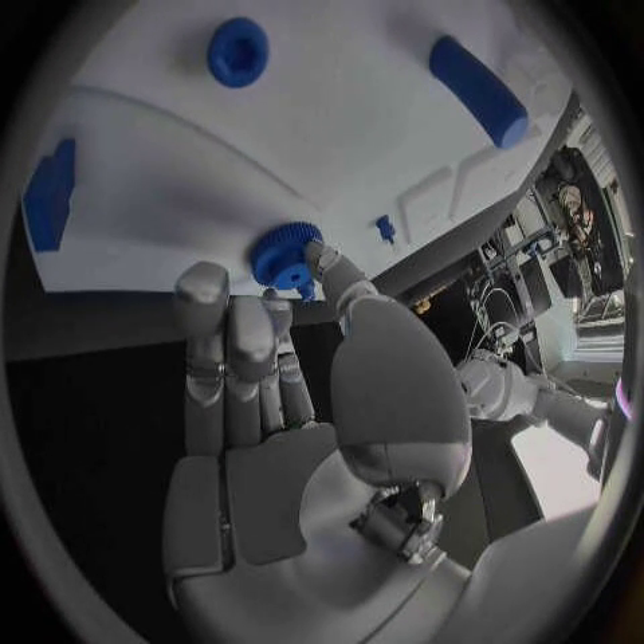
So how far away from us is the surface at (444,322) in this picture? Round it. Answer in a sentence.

The distance from the camera to the surface at (444,322) is 237 cm.

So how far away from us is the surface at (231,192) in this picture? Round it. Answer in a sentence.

The distance from the camera to the surface at (231,192) is 8 cm.

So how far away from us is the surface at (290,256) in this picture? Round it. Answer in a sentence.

The distance from the camera to the surface at (290,256) is 12 cm.

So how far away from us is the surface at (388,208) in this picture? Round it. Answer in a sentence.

The distance from the camera to the surface at (388,208) is 14 cm.

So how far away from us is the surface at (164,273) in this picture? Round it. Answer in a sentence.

The distance from the camera to the surface at (164,273) is 10 cm.

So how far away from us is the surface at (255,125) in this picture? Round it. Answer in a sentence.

The distance from the camera to the surface at (255,125) is 5 cm.

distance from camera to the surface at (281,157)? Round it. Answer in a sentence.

Seen from the camera, the surface at (281,157) lies at a depth of 6 cm.

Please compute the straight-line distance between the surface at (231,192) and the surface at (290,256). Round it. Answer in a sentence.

The actual distance between the surface at (231,192) and the surface at (290,256) is close to 6 cm.

